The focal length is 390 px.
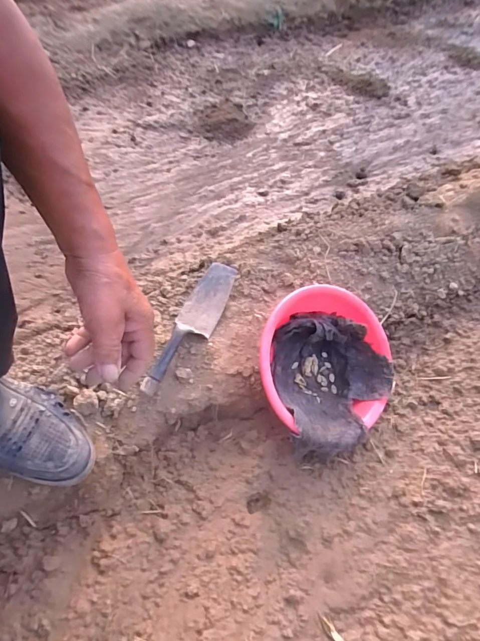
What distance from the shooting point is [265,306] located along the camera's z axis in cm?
72.0

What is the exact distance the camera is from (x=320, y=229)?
0.84 metres

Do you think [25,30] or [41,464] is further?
[41,464]

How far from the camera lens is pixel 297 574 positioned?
1.857ft

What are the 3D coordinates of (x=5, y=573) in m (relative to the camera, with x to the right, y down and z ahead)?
(-0.323, 0.348, 0.543)

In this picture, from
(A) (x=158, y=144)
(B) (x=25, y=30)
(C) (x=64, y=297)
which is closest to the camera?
(B) (x=25, y=30)

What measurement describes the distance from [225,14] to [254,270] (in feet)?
3.75

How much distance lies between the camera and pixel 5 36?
29.8 cm

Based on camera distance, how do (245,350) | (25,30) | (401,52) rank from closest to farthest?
(25,30), (245,350), (401,52)

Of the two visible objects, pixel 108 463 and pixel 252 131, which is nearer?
pixel 108 463

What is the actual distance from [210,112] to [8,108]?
35.97 inches

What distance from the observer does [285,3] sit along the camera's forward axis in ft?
4.96

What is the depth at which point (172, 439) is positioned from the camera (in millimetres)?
638

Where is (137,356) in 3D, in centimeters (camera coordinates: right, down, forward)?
(-11.2, 3.9, 43.3)

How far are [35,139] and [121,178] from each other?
25.63 inches

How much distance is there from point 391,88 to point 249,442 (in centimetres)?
130.6

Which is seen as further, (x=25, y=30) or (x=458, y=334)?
(x=458, y=334)

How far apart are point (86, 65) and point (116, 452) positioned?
114.3cm

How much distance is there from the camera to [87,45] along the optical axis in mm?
1190

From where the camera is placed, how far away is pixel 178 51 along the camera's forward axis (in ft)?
4.21

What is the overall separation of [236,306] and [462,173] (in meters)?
0.72

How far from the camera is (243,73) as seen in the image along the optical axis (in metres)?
1.29

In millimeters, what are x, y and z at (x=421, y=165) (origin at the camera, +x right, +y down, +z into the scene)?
(511, -435, 1110)
